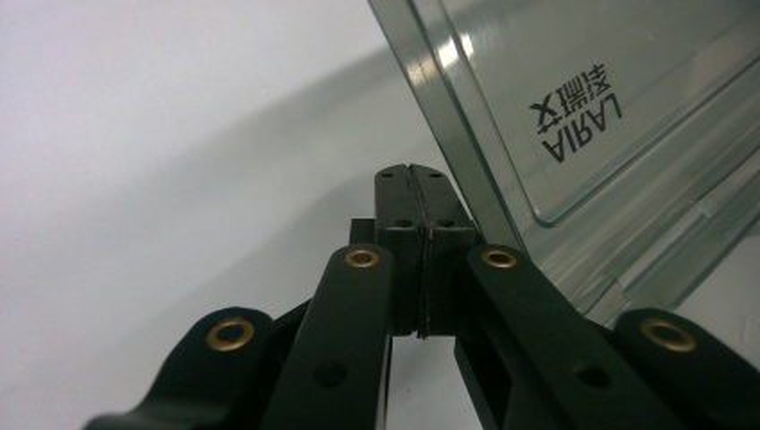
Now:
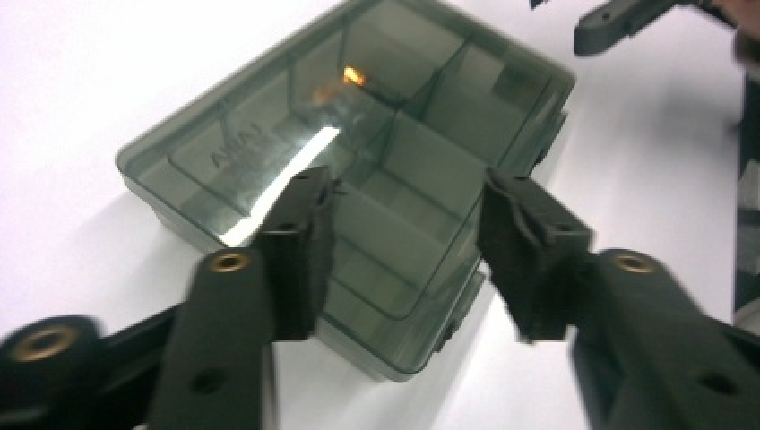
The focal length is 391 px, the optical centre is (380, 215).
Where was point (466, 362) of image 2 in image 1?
out of view
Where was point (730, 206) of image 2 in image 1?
out of view
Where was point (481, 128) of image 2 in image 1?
out of view
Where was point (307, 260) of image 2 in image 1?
on the gripper
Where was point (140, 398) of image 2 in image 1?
on the gripper
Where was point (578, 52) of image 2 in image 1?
moved
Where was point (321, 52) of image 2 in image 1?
out of view
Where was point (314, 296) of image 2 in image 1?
on the gripper
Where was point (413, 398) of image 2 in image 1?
out of view
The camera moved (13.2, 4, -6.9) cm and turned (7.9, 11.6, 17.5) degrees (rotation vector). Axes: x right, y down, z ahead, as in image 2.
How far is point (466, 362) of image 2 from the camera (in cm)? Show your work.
Match in image 1: out of view, so can't triangulate
Estimated depth ≈ 17.6 cm
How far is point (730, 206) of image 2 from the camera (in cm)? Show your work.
Match in image 1: out of view, so can't triangulate
Estimated depth ≈ 27.0 cm
